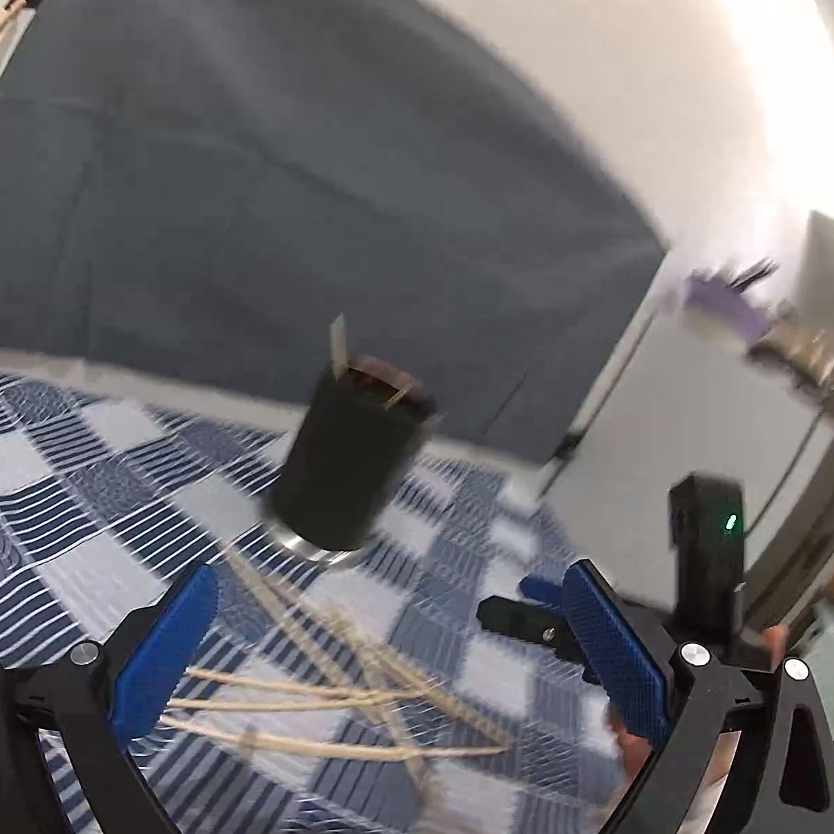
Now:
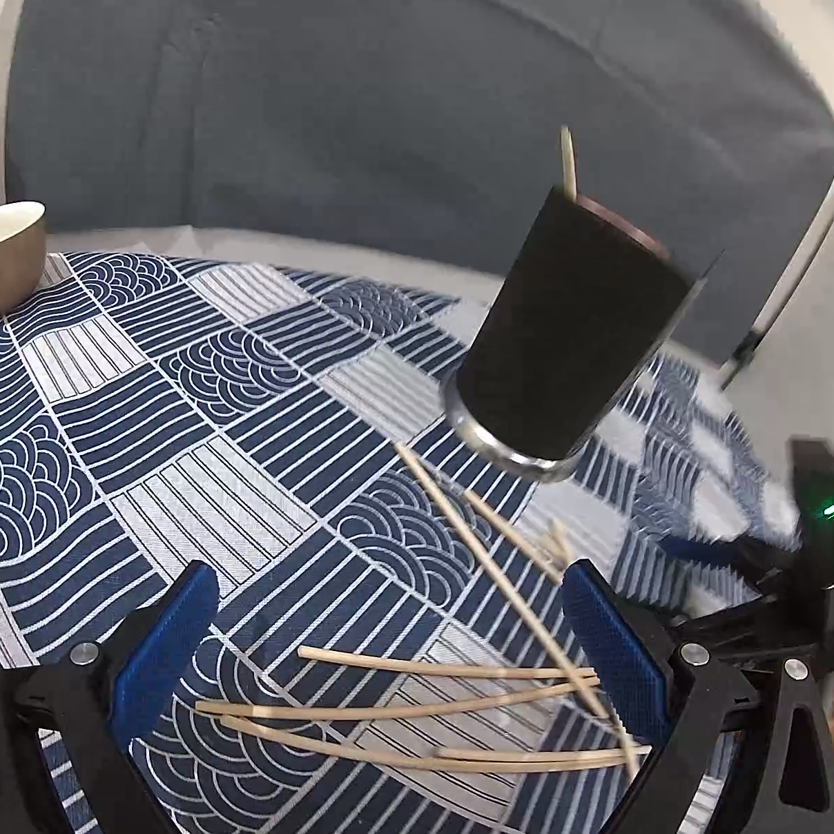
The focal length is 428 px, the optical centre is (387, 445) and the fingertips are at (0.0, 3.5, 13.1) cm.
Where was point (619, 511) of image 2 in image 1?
[398, 591]
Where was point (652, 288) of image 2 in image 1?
[392, 434]
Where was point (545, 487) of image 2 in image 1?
[330, 575]
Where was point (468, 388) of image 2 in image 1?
[279, 503]
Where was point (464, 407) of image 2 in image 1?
[277, 516]
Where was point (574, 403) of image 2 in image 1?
[350, 516]
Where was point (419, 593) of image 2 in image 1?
[233, 639]
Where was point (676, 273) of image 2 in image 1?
[408, 421]
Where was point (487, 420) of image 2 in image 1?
[294, 525]
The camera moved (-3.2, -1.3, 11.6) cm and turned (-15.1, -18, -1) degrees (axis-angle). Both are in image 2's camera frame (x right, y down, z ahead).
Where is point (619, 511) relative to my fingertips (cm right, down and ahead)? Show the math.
Match in image 1: (398, 591)
Lens distortion: too large to triangulate
Depth ≈ 27.2 cm
Right of the camera ≈ 16.6 cm
Down from the camera ≈ 4.7 cm
From the fingertips = (right, down, depth) - fingertips = (16.6, 4.7, 27.2) - (0.0, 3.5, 13.1) = (16.6, 1.2, 14.1) cm
If I closed now, would that point be between the fingertips? no
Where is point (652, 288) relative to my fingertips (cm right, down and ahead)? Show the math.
Match in image 1: (392, 434)
Lens distortion: too large to triangulate
Depth ≈ 17.0 cm
Right of the camera ≈ 13.0 cm
Down from the camera ≈ -7.7 cm
From the fingertips = (right, down, depth) - fingertips = (13.0, -7.7, 17.0) - (0.0, 3.5, 13.1) = (13.0, -11.2, 3.9) cm
If I closed now, would that point be between the fingertips? no
